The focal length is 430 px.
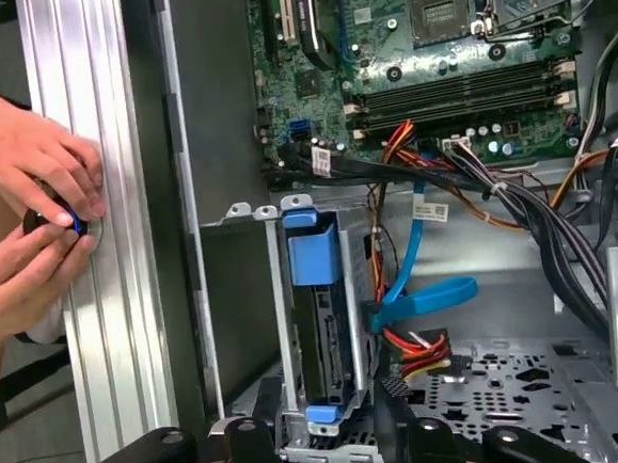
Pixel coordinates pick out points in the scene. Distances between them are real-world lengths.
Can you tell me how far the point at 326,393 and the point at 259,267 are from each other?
0.482 feet

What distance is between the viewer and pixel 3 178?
0.407 metres

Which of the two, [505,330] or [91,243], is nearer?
[505,330]

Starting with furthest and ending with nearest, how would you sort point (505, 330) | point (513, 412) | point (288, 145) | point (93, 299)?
point (93, 299), point (505, 330), point (288, 145), point (513, 412)

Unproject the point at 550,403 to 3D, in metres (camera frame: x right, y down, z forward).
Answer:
(0.143, 0.102, 0.251)

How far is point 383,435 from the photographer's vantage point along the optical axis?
13.0cm

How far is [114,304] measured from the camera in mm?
469

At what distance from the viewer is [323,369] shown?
23.0 cm

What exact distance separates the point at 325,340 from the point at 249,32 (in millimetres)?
280

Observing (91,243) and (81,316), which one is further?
(81,316)

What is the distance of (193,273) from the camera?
0.233 meters

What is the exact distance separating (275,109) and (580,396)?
0.991 ft

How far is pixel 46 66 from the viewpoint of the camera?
0.472 m

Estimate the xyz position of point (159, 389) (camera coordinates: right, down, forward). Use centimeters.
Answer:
(-16.4, 17.4, 46.0)

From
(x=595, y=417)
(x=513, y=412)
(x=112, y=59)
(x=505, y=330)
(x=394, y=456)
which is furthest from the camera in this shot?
(x=112, y=59)

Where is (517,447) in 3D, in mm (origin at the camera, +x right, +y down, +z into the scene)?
(51, 53, 102)

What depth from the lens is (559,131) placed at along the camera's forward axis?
0.994ft

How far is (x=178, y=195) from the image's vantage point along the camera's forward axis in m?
0.229

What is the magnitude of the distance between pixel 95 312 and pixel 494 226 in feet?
1.404

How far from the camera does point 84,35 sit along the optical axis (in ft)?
1.478

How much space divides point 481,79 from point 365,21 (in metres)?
0.103

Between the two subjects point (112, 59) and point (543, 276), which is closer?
point (543, 276)

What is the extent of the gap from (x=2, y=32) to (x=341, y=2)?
1.817m
